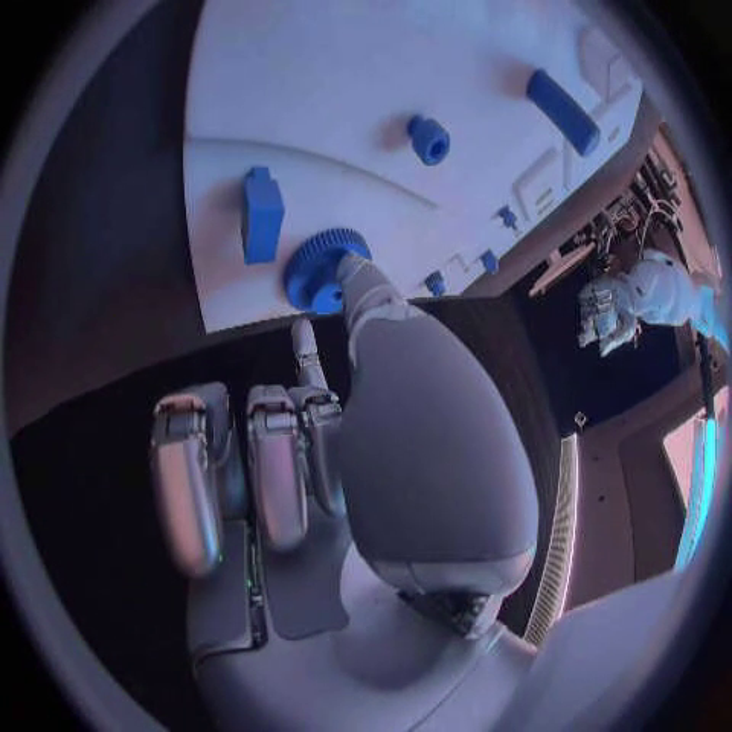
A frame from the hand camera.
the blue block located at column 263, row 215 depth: 57 mm.
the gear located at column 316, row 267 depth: 115 mm.
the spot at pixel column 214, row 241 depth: 76 mm.
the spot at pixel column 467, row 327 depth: 1139 mm.
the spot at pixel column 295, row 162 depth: 66 mm.
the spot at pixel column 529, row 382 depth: 1451 mm.
